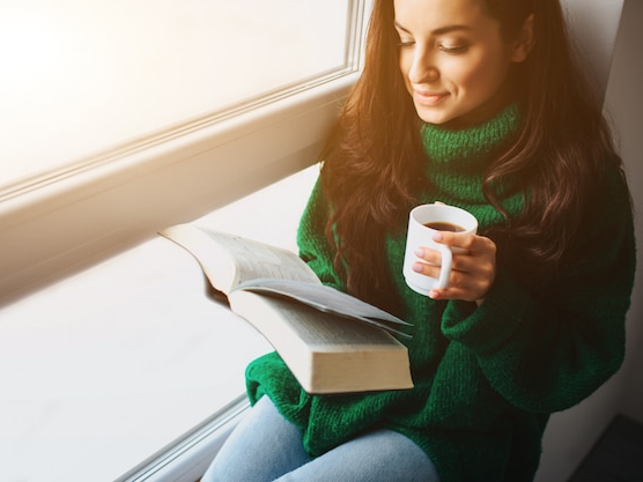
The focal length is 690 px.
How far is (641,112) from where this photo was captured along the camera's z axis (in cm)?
118

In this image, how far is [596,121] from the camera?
3.21 ft

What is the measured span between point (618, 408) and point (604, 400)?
194 millimetres

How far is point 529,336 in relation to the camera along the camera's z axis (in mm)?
922

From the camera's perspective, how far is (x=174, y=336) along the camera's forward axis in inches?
53.4

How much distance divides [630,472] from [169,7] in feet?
4.84

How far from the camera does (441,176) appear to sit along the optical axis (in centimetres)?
101

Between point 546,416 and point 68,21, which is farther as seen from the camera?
point 546,416

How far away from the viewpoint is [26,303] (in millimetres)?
1108

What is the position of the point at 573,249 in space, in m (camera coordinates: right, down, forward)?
(0.35, 0.01, 0.95)

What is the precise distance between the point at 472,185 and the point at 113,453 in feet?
2.62

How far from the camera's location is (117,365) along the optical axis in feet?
4.19

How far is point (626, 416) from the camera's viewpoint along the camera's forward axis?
5.88 feet

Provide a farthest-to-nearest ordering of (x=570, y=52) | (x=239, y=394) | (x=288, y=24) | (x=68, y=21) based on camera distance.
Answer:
(x=239, y=394) > (x=288, y=24) > (x=570, y=52) > (x=68, y=21)

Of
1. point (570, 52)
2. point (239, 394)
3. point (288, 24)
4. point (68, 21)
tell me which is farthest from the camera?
point (239, 394)

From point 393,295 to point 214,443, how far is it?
1.64ft

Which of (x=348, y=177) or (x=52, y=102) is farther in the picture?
(x=348, y=177)

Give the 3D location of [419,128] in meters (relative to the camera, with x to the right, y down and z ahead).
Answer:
(0.15, -0.17, 1.04)

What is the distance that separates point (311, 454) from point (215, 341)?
1.51ft

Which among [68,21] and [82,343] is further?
[82,343]

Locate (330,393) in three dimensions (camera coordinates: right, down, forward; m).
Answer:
(0.01, 0.17, 0.77)

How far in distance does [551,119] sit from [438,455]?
493mm

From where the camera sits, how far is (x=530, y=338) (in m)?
0.93
